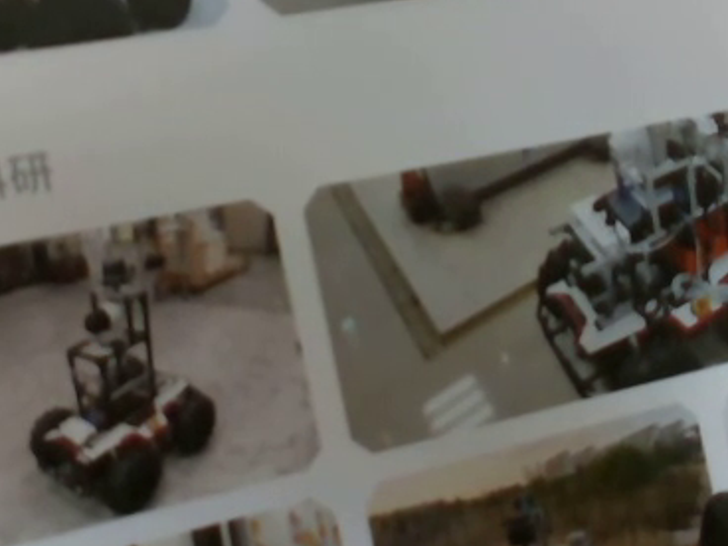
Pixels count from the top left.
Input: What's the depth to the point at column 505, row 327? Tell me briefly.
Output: About 13.0 cm from the camera.
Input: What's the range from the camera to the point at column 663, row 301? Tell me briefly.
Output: 13.6 cm from the camera.
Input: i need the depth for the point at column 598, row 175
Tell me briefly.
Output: Roughly 13.5 cm from the viewpoint.
